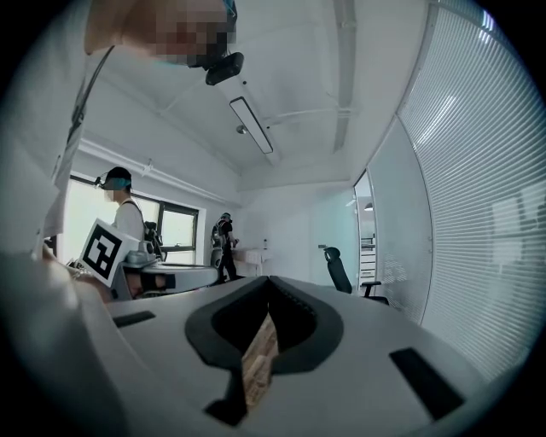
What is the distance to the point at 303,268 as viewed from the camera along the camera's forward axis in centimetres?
281.4

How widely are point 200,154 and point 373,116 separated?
3.23 m

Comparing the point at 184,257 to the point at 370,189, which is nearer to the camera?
the point at 370,189

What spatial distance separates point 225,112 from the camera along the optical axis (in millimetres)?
1951

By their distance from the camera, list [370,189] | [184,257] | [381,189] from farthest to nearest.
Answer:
[184,257] > [370,189] > [381,189]

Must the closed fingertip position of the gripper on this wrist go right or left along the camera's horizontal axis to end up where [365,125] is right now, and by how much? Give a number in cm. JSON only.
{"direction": "right", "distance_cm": 143.1}

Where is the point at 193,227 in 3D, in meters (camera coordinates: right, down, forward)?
(-1.895, 0.324, 2.752)

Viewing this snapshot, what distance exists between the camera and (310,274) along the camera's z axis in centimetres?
273.6

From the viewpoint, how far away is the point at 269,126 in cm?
240.8

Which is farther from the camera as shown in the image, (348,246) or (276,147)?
(276,147)

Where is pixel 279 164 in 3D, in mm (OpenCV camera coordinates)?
(187, -1419, 3514)

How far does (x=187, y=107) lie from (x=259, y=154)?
6.870 ft

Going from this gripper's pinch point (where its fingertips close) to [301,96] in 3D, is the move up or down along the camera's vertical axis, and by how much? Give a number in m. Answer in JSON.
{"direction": "up", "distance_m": 2.028}

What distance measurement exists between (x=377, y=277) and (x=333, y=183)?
7.240ft

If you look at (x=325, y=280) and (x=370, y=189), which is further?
(x=325, y=280)

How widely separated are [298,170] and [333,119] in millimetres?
1518

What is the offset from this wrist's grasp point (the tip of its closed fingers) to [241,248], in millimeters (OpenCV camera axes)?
(-778, 832, 3021)

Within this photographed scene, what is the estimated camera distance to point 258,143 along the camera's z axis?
83.00 inches

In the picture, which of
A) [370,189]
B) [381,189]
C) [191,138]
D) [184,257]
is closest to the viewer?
[381,189]

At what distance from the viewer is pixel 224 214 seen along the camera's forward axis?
3021 mm

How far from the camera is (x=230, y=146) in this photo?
2906 mm

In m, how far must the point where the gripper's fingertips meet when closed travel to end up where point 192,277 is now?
0.12

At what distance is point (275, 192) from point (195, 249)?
8.110 feet

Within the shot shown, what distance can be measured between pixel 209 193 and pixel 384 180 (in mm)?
2922

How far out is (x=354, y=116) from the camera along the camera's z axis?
5.791 ft

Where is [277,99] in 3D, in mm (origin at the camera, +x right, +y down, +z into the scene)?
(82, -1941, 1739)

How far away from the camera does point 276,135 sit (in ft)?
8.83
